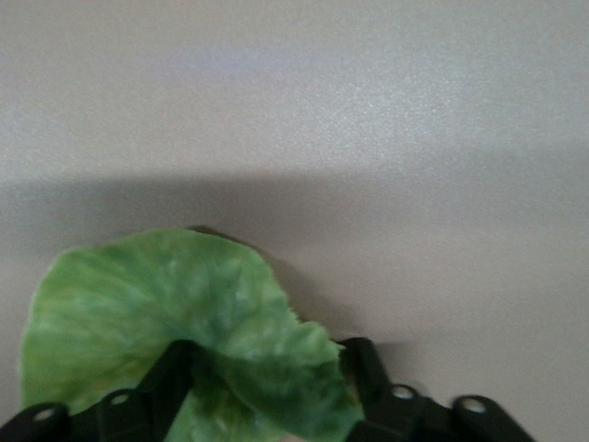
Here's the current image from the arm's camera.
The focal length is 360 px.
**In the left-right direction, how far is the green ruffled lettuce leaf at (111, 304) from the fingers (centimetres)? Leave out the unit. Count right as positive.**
-5.8

